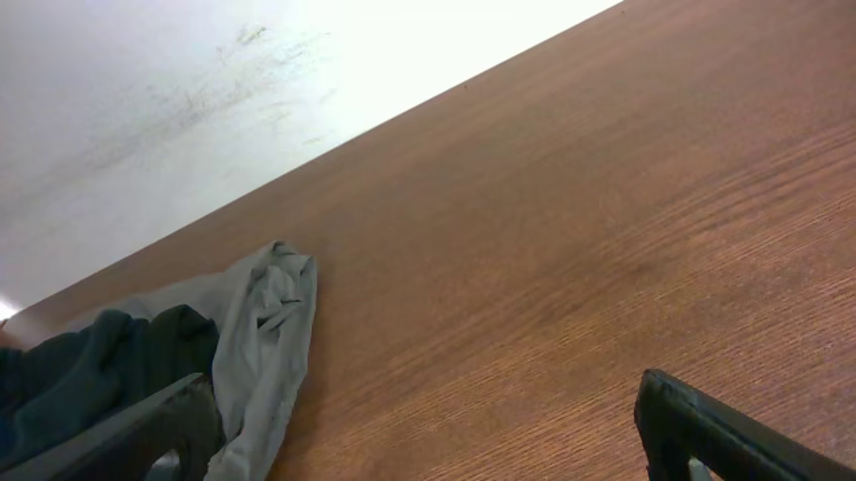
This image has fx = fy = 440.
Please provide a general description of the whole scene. A brown surface with a wood-like finish fills most of the view, with a pale, glossy area beyond its edge at the upper left. Grey and dark fabric lies bunched at the lower left. Two dark gripper fingers are visible along the bottom of the picture.
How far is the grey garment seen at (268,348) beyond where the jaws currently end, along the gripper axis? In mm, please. That'd be 172 mm.
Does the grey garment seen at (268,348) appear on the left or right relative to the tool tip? Left!
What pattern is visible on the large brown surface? It has a streaked wood-grain pattern running diagonally.
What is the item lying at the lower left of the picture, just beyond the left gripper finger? It is a bunched piece of fabric, partly grey and partly very dark.
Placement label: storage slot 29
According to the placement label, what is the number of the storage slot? The storage slot number is 29.
